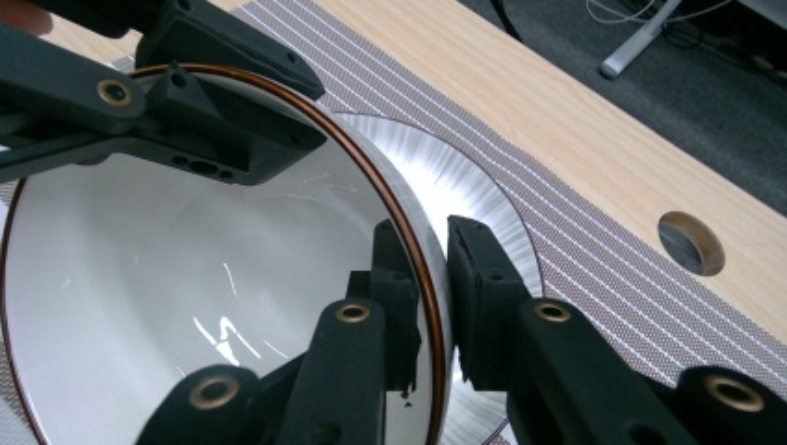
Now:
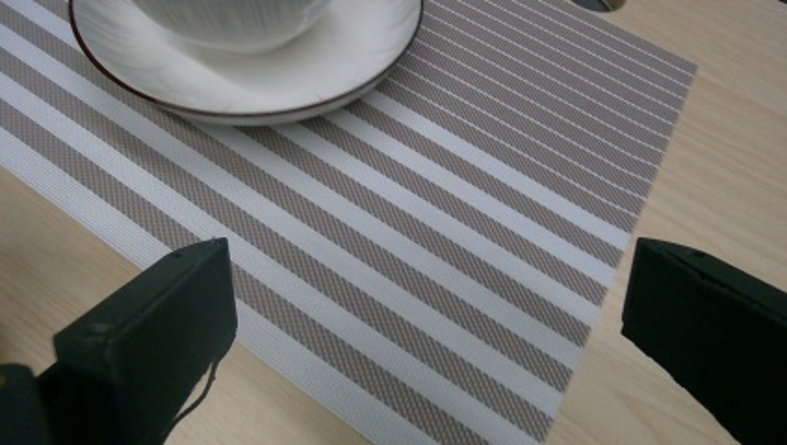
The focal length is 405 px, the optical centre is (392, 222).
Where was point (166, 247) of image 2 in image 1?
out of view
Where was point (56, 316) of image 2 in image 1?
out of view
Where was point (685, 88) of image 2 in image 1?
out of view
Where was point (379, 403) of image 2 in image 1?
out of view
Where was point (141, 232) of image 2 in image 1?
out of view
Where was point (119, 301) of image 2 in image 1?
on the gripper
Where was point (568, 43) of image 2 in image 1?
[673, 320]
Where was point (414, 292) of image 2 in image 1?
out of view
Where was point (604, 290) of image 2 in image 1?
out of view
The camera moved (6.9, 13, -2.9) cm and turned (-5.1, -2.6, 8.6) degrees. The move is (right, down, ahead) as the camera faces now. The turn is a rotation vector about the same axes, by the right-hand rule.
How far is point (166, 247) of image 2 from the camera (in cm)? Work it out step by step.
Match in image 1: out of view, so can't triangulate
Depth ≈ 18.4 cm
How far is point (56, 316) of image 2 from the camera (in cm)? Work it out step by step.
Match in image 1: out of view, so can't triangulate
Depth ≈ 16.8 cm
